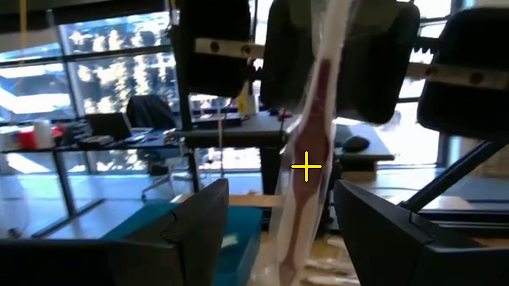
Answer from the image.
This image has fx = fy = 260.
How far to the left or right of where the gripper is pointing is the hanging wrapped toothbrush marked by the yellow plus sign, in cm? Right: 0.7 cm.
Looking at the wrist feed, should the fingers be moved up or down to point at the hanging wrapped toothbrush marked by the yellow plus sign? Up.
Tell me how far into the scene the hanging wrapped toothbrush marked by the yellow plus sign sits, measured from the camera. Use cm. 9.0 cm.
